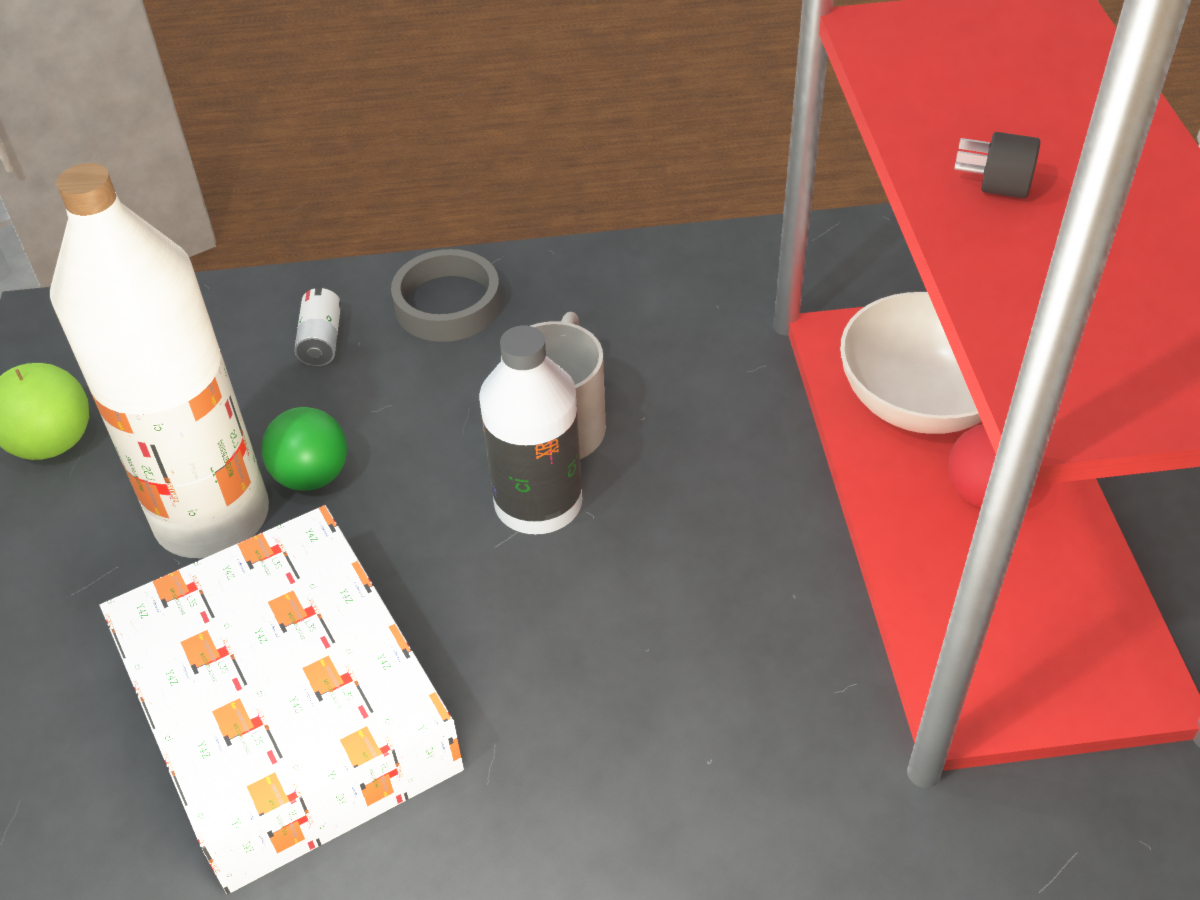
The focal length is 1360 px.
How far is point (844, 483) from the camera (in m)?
1.017
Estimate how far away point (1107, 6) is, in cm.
322.1
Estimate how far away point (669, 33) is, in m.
3.199
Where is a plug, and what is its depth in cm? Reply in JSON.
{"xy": [1001, 163], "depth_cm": 76.6}
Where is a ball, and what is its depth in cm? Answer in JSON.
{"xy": [304, 448], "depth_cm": 100.1}
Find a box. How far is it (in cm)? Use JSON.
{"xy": [281, 695], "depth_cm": 85.1}
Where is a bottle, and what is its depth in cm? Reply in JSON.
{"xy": [531, 436], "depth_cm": 93.1}
